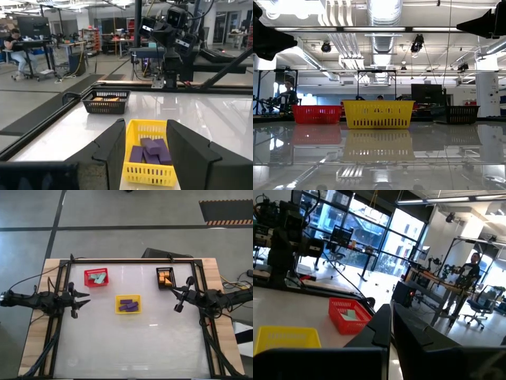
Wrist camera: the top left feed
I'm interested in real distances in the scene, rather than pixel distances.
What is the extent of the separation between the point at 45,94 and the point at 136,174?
12.766ft

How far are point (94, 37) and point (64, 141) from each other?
550.3cm

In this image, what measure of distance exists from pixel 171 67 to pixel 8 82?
17.667 ft

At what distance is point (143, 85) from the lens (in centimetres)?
89.4

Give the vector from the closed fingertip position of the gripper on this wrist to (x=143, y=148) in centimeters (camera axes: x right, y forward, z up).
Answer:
(2.4, 26.8, -9.9)

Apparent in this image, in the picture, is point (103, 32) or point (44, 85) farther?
point (103, 32)

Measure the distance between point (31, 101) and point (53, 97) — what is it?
41.4 centimetres

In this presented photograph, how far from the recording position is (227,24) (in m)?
4.433

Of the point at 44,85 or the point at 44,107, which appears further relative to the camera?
the point at 44,85

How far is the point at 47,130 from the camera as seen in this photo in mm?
533

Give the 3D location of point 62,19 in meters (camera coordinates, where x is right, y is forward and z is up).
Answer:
(-1.969, 5.252, 2.307)

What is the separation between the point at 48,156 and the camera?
408 mm

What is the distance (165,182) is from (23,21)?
16.784ft

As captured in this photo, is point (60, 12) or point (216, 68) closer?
point (216, 68)

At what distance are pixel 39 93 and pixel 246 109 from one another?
13.153 ft

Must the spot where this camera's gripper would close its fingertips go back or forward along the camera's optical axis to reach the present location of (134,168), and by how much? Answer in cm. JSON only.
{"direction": "forward", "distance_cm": 18.3}

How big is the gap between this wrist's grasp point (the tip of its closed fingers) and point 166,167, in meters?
0.202

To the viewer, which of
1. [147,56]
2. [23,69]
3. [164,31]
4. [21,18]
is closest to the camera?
[164,31]

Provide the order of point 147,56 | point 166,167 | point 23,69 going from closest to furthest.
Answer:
point 166,167 → point 147,56 → point 23,69

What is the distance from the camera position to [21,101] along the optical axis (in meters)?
3.424

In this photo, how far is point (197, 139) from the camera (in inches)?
2.94

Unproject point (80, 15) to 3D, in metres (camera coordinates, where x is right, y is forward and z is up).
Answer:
(-1.415, 5.341, 2.449)

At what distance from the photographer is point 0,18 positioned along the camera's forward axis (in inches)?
193.82

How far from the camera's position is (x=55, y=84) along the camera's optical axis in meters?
4.348

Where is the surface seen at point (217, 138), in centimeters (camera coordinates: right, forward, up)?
(24.6, 44.9, -11.7)

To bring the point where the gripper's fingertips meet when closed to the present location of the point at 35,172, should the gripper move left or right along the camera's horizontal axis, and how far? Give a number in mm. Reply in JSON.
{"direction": "left", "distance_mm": 32}

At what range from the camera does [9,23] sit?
4991 millimetres
